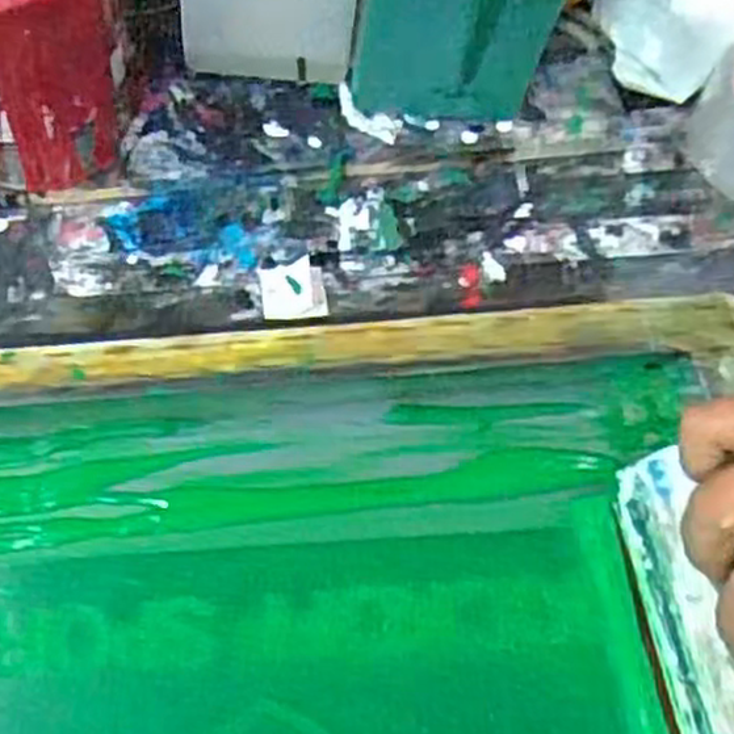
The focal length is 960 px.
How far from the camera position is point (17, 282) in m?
0.50

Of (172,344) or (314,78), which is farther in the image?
(314,78)

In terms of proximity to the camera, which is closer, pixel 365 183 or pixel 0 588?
pixel 0 588

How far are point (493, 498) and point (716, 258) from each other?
0.611ft

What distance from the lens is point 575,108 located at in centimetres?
55.8

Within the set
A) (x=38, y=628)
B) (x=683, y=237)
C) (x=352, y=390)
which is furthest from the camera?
(x=683, y=237)

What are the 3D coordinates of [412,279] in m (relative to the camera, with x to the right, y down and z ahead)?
(0.023, -0.049, 0.530)

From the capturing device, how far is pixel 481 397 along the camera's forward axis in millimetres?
508

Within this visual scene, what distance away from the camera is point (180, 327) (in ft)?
1.67

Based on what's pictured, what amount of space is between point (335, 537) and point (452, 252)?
0.17 metres

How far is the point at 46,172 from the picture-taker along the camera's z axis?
1.567 feet

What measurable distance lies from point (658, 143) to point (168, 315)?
0.30 meters

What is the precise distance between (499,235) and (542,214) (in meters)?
0.03

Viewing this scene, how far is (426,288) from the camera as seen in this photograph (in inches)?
20.86

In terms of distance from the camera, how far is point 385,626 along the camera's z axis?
1.511 ft

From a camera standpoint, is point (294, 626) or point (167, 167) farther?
point (167, 167)

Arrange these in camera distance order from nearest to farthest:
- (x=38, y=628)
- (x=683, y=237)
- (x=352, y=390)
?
(x=38, y=628)
(x=352, y=390)
(x=683, y=237)

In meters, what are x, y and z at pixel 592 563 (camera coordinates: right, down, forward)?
(0.101, 0.090, 0.481)

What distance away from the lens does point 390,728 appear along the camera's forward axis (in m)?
0.45

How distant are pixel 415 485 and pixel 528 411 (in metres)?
0.07

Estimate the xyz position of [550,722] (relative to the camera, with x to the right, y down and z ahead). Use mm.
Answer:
(77, 155, 455)

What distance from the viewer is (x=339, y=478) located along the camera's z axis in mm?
484

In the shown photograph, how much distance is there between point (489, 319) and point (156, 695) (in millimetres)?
235
